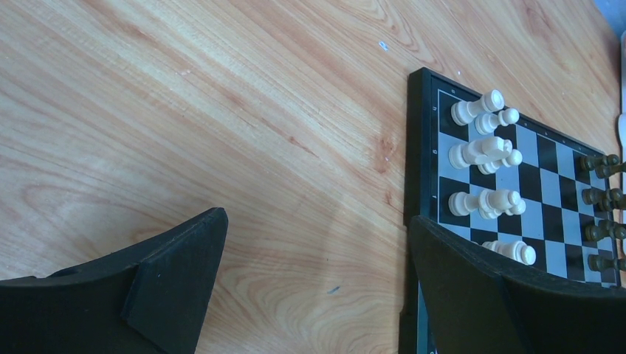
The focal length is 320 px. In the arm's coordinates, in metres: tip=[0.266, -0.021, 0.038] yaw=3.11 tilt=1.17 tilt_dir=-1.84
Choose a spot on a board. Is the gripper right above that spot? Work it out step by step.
Board: pixel (551, 180)
Spot straight below the gripper: (290, 224)
Offset right in the image ≈ 0.244 m
Offset up in the image ≈ 0.054 m
Image right, in the arm's axes = (cos(yaw), sin(yaw)) = (cos(3.11), sin(3.11)) = (-1.000, 0.032)
Image up, in the arm's axes = (-sin(yaw), cos(yaw)) = (-0.032, -1.000)
Move = offset right · image right + offset up · image up = 0.244 · (-1.000, 0.032) + 0.054 · (-0.032, -1.000) = (-0.246, -0.046) m
New position = tip + move = (0.266, -0.021) + (-0.246, -0.046) = (0.020, -0.067) m
Distance to move = √((-0.246)² + (-0.046)²) = 0.250 m
Lined up (within 0.02 m)? 0.250 ≥ 0.02, so no
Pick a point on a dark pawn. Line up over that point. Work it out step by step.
Dark pawn: pixel (590, 161)
Spot straight below the gripper: (290, 224)
Offset right in the image ≈ 0.311 m
Offset up in the image ≈ 0.080 m
Image right, in the arm's axes = (cos(yaw), sin(yaw)) = (cos(3.11), sin(3.11)) = (-1.000, 0.032)
Image up, in the arm's axes = (-sin(yaw), cos(yaw)) = (-0.032, -1.000)
Move = offset right · image right + offset up · image up = 0.311 · (-1.000, 0.032) + 0.080 · (-0.032, -1.000) = (-0.314, -0.070) m
New position = tip + move = (0.266, -0.021) + (-0.314, -0.070) = (-0.048, -0.091) m
Distance to move = √((-0.314)² + (-0.070)²) = 0.322 m
Lined up already (within 0.02 m)? 0.322 ≥ 0.02, so no
